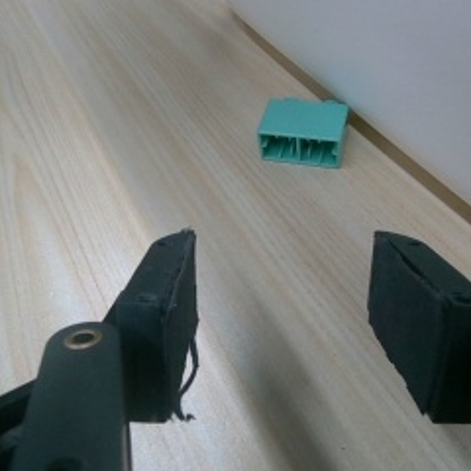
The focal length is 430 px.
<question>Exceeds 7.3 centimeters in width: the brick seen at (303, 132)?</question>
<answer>No</answer>
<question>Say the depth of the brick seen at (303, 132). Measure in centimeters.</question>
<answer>15.7</answer>
